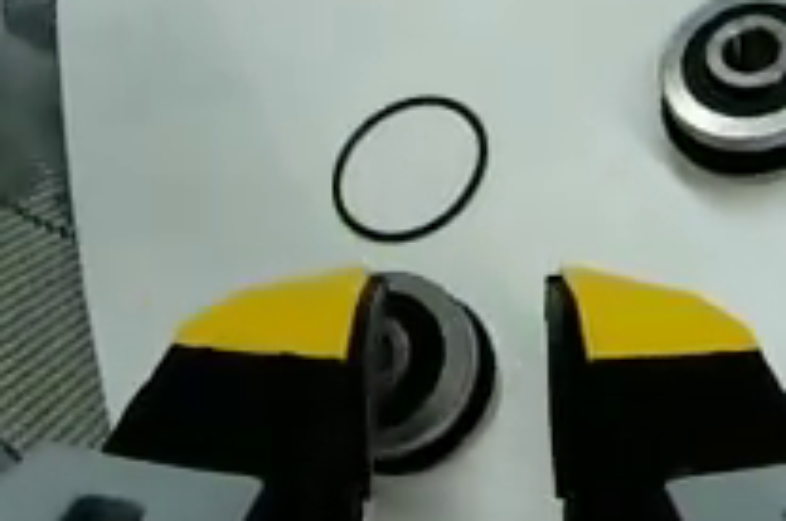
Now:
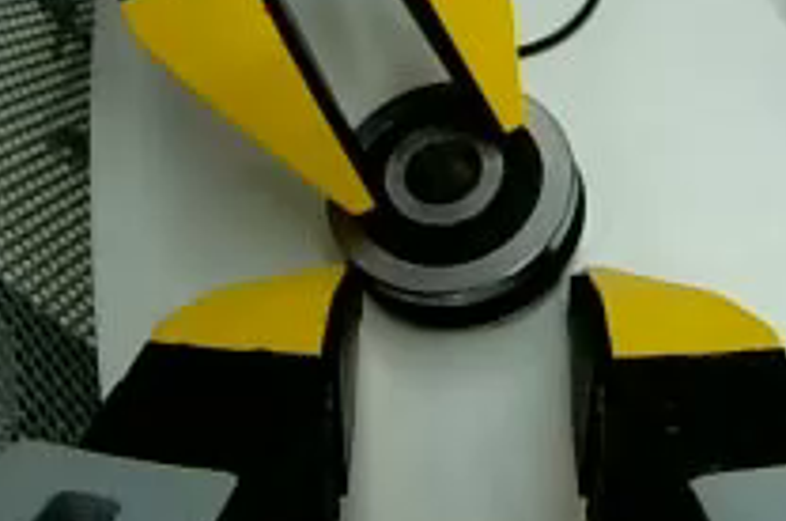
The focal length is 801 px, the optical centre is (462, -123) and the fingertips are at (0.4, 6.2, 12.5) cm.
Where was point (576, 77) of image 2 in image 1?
[468, 242]
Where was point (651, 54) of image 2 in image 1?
[531, 209]
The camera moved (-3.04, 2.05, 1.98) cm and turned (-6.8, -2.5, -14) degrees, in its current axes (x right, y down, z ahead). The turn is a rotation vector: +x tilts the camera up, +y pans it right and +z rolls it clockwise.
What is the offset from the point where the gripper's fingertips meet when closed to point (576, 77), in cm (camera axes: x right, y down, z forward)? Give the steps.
Same point in image 1: (468, 242)
Lens distortion: noticeable, but triangulation still works here
Corrected for the turn = (468, 242) rotated by (6.8, 2.5, 14) degrees = (428, 128)
Parallax in x = 428 − 576 = -148 px
Pixels from centre = 428 − 462 = -34 px
Depth = (focal length × move right − pixels from centre × move ahead) ÷ parallax = (801 × (-3.04) − (-34) × 1.98) ÷ (-148) = (-2435.04 − (-67.32)) ÷ (-148) = -2367.72 ÷ (-148) = 16.0 cm
Right of the camera = (x − centre x) × depth ÷ focal length = (576 − 462) × 16.0 ÷ 801 = 2.3 cm
Down from the camera = (y − centre y) × depth ÷ focal length = (77 − (-123)) × 16.0 ÷ 801 = 4.0 cm
Offset = (right, down, depth) − fingertips = (2.3, 4.0, 16.0) − (0.4, 6.2, 12.5) = (1.9, -2.2, 3.5) cm
Between the fingers? no
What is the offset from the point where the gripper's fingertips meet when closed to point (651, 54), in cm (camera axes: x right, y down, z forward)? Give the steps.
Same point in image 1: (531, 209)
Lens distortion: noticeable, but triangulation still works here
Corrected for the turn = (531, 209) rotated by (6.8, 2.5, 14) degrees = (494, 114)
Parallax in x = 494 − 651 = -157 px
Pixels from centre = 494 − 462 = 32 px
Depth = (focal length × move right − pixels from centre × move ahead) ÷ parallax = (801 × (-3.04) − 32 × 1.98) ÷ (-157) = (-2435.04 − 63.36) ÷ (-157) = -2498.4 ÷ (-157) = 15.9 cm
Right of the camera ≈ 3.9 cm
Down from the camera ≈ 3.7 cm
Offset = (right, down, depth) − fingertips = (3.9, 3.7, 15.9) − (0.4, 6.2, 12.5) = (3.5, -2.5, 3.4) cm
Between the fingers? no
